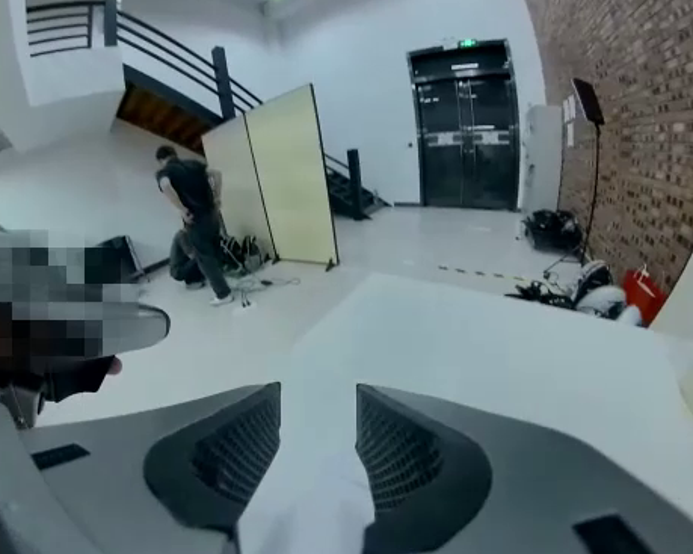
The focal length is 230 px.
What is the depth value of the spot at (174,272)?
approximately 2.14 m

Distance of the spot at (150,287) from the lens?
approximately 2.49 m

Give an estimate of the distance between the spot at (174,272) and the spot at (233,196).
approximately 1.23 m

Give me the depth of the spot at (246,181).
approximately 2.44 m

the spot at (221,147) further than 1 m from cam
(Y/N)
Y

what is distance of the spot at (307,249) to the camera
approximately 2.55 m

